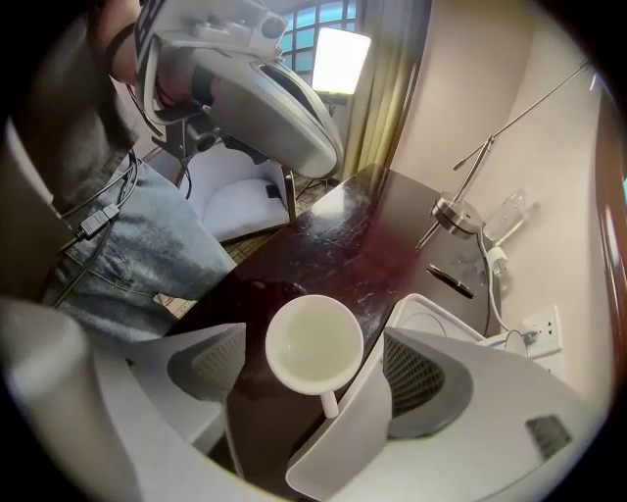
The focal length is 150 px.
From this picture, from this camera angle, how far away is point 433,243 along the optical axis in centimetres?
30.7

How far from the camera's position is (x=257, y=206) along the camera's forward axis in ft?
2.863

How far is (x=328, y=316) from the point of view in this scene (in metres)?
0.133

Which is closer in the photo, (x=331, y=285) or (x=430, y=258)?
(x=331, y=285)

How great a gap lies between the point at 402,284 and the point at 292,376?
0.766ft

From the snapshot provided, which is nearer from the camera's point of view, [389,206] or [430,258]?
[430,258]

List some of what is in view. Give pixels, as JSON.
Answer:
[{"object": "white cup", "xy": [313, 342]}]

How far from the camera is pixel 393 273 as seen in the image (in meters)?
0.259

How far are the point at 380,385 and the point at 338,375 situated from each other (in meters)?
0.106

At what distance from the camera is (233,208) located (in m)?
0.856

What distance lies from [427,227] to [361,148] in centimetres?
113.5

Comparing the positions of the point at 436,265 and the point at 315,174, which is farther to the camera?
the point at 436,265

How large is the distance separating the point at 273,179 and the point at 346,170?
73.4 cm

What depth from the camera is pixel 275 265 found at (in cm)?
25.9

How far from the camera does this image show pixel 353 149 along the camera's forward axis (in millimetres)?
1118

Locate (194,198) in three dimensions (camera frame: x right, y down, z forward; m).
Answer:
(-0.801, -0.366, 0.771)

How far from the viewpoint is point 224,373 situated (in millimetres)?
68

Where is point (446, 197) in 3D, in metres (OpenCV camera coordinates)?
(0.452, -0.198, 0.396)
